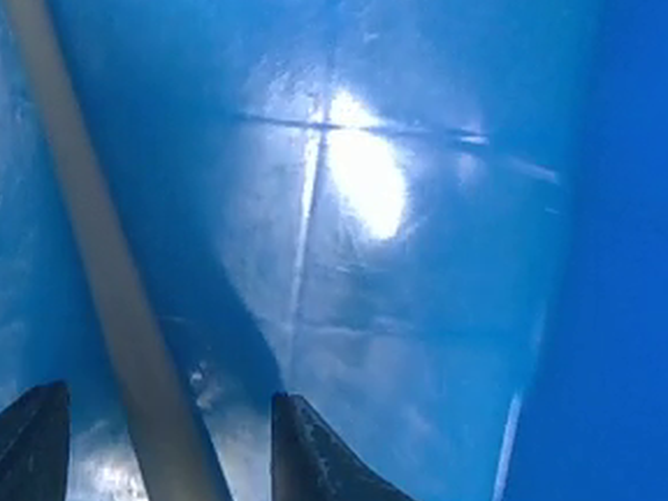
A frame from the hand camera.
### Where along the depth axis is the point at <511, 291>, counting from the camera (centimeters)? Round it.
16 cm from the camera.

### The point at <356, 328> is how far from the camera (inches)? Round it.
The point at <356, 328> sits about 6 in away.

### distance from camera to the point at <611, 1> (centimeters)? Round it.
15 cm or so.

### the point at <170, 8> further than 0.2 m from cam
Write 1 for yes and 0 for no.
0

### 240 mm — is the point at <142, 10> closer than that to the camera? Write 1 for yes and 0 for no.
1

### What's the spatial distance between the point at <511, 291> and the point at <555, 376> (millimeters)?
Roughly 16 mm in a straight line.

